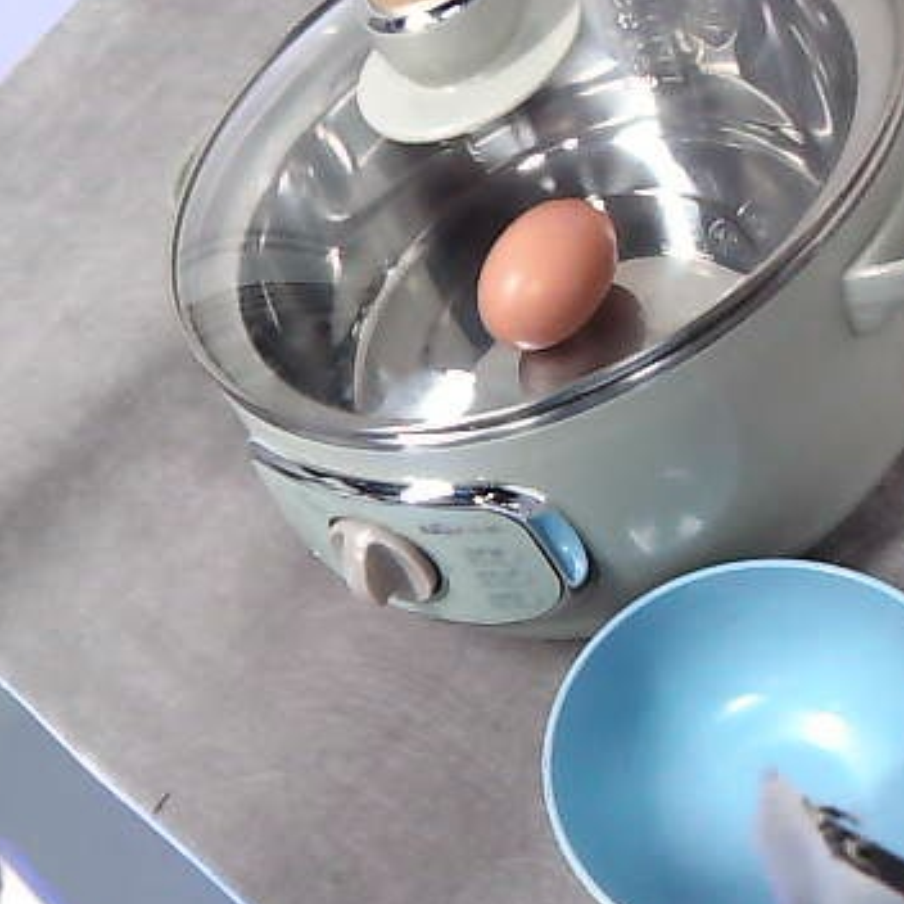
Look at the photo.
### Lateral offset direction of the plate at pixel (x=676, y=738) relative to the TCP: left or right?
right

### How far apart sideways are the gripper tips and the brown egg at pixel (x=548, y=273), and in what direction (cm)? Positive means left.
-5.5

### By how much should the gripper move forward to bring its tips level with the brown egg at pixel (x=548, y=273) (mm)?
291

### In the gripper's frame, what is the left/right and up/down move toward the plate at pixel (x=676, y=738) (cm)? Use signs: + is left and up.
(-9.4, -10.3)

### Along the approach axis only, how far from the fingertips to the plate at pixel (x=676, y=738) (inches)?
8.5

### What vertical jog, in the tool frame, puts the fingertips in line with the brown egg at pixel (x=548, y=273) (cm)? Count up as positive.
3.5

